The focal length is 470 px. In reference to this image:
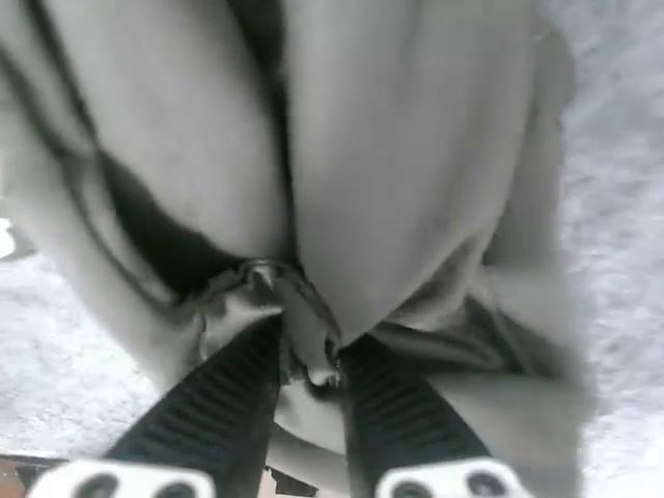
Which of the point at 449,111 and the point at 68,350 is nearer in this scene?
the point at 449,111

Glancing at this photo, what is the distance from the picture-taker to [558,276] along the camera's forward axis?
0.119 meters

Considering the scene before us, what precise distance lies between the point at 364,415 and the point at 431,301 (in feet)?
0.133

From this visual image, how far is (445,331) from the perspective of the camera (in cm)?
13.2

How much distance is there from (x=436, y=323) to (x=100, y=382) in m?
0.131

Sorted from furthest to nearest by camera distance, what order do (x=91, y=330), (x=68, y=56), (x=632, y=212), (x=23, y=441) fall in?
(x=23, y=441), (x=91, y=330), (x=632, y=212), (x=68, y=56)

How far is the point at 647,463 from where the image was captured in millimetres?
195

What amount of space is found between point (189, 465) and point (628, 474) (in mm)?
203

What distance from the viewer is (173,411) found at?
8.9 centimetres

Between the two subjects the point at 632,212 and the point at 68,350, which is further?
the point at 68,350

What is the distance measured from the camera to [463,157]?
97mm

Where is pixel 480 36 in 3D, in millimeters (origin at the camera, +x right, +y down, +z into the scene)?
(24, -37, 82)

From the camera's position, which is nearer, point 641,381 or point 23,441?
point 641,381

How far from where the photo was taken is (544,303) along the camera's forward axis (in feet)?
0.403

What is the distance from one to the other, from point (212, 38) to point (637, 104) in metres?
0.083

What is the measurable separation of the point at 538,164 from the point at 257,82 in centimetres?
6.0

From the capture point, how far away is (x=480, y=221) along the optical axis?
0.352ft

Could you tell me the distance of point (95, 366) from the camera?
17.2cm

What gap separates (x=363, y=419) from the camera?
93 mm

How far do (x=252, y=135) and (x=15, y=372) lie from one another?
0.151m

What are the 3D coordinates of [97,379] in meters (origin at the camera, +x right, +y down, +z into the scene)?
(-0.093, 0.049, 0.177)

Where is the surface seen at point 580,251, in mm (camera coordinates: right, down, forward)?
(60, 0, 119)

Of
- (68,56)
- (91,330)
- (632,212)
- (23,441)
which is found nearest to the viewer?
(68,56)
